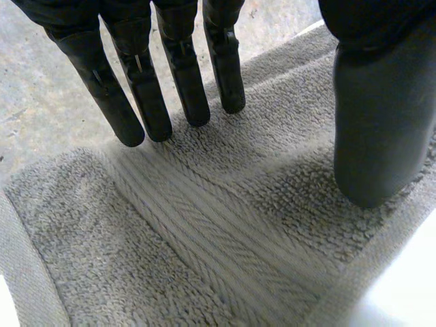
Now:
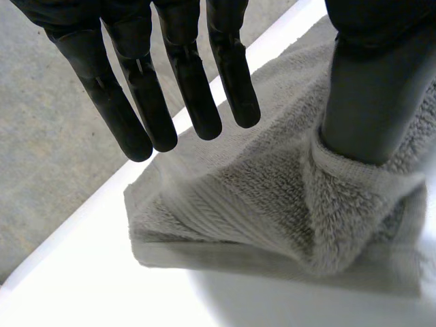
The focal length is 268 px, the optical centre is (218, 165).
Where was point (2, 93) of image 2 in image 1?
out of view
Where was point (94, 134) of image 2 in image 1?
[3, 159]
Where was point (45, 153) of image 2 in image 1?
out of view
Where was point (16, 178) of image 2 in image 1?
out of view
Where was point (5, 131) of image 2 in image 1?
out of view
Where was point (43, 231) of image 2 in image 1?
out of view
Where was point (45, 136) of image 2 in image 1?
out of view
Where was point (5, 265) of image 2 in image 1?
out of view
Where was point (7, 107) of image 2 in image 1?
out of view
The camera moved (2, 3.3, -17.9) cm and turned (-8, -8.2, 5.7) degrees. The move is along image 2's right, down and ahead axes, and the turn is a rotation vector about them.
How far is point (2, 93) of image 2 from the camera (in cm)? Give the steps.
Same point in image 1: out of view, so can't triangulate
Estimated depth ~ 53.6 cm
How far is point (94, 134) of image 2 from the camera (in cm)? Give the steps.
Same point in image 1: (3, 159)
Lens distortion: small
Corrected for the turn = (3, 159) rotated by (8, 8.2, -5.7) degrees = (57, 141)
Parallax in x = 57 - 94 = -37 px
Pixels from centre = 57 - 218 = -161 px
Depth = (focal length * move right - pixels from centre * move ahead) / parallax = (268 * 2 - (-161) * (-17.9)) / (-37) = (536 - 2881.9) / (-37) = -2345.9 / (-37) = 63.4 cm
